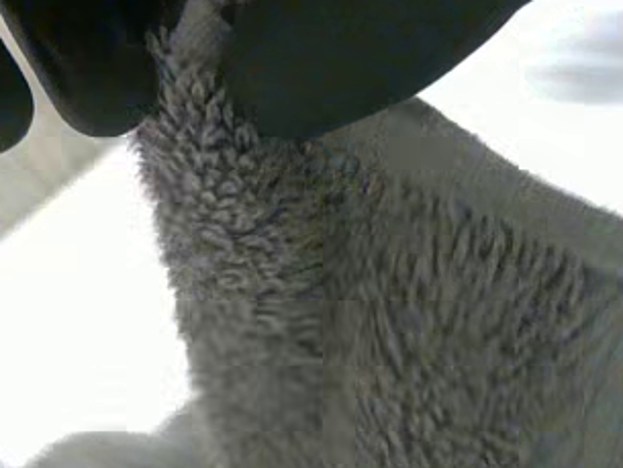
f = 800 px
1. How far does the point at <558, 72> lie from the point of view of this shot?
43.0 cm.
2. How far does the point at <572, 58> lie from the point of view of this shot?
43.4 cm.
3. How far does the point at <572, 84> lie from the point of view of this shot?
41.6 cm.
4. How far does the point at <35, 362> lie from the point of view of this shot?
50.2 cm.
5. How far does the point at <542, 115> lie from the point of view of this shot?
40.9 cm.
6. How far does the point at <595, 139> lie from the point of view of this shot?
37.4 cm.
